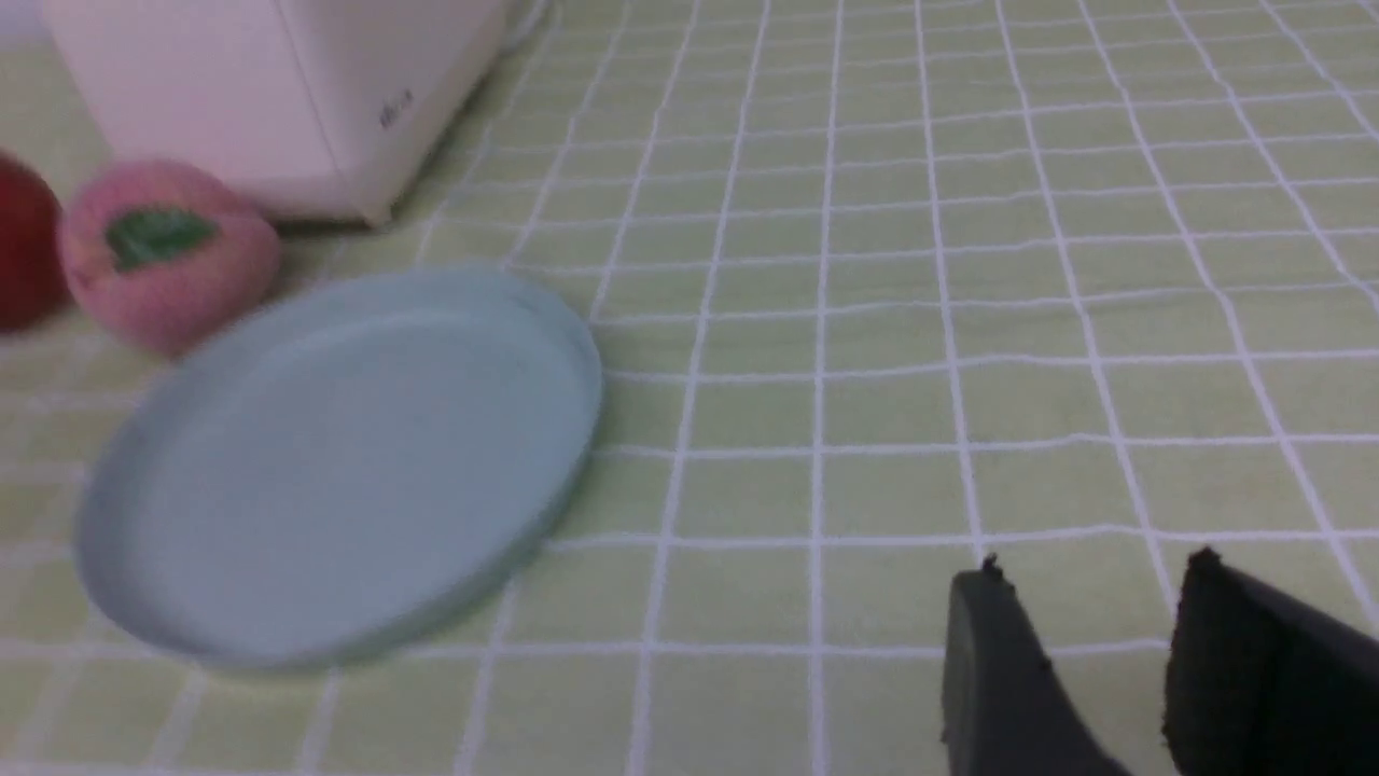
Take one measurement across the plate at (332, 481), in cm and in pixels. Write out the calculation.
Physical size ≈ 18.1 cm
Opposite edges: (77, 564), (602, 383)
Size in the image = √((602 − 77)² + (564 − 383)²) = 555 px
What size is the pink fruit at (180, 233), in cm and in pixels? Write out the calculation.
Physical size ≈ 7.5 cm
Opposite edges: (101, 325), (223, 184)
Size in the image = √((223 − 101)² + (325 − 184)²) = 186 px
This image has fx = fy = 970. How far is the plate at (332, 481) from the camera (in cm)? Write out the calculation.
Distance from the camera = focal length × physical size ÷ size in the image = 970 × 18.1 ÷ 555 = 31.6 cm
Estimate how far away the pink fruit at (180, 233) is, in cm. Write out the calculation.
Distance from the camera = focal length × physical size ÷ size in the image = 970 × 7.5 ÷ 186 = 39.1 cm
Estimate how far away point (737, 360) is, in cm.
36.8
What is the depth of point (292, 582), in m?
0.32
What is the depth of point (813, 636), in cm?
27.1
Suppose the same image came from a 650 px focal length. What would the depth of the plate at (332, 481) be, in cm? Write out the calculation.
Distance from the camera = focal length × physical size ÷ size in the image = 650 × 18.1 ÷ 555 = 21.2 cm
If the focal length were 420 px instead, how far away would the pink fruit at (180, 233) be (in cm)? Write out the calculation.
Distance from the camera = focal length × physical size ÷ size in the image = 420 × 7.5 ÷ 186 = 16.9 cm
